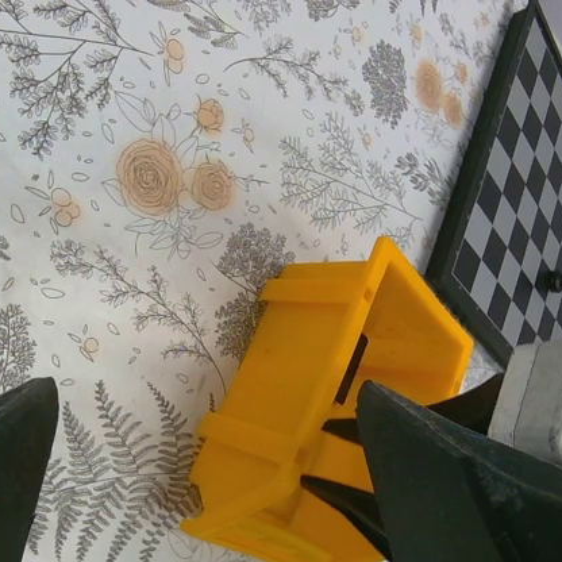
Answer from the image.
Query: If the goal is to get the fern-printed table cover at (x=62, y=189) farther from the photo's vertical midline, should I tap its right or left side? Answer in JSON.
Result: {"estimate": "right"}
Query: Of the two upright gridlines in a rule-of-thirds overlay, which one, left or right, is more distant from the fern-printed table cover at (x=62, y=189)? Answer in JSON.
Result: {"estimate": "right"}
